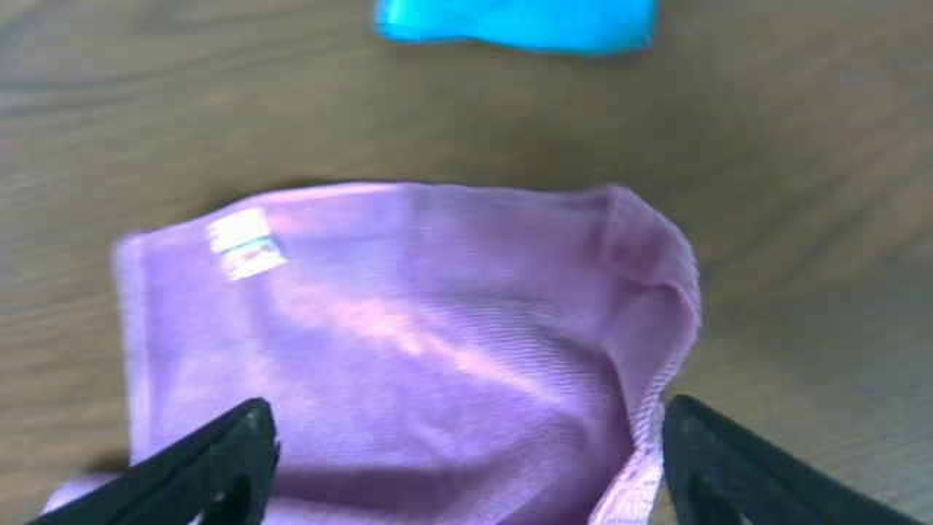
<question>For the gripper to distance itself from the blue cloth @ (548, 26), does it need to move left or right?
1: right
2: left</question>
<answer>2</answer>
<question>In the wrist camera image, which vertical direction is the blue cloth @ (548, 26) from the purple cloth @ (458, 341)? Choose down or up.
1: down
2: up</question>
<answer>2</answer>
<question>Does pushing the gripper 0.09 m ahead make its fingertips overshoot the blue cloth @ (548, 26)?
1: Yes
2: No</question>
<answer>2</answer>
